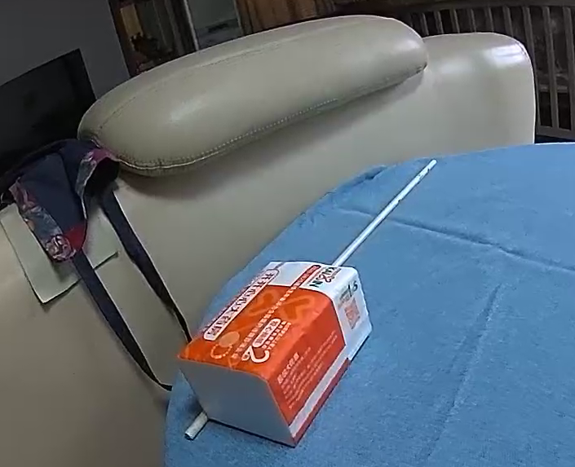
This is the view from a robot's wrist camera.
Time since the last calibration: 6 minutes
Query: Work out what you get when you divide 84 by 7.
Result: 84 divided by 7 is 12.
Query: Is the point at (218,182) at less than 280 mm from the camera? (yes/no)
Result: no
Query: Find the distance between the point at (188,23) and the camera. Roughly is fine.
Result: 4075 mm
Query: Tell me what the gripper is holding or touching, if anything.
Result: No gripper is visible in the photo, and nothing is seen being held.
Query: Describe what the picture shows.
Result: An orange-and-white box and a long thin white stick lie on a blue cloth, with a beige padded sofa behind them and a dark floral item with straps hanging on it.
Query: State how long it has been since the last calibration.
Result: 6 minutes
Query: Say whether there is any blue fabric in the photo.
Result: Yes, there is.
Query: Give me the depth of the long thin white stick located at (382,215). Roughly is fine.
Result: 620 mm
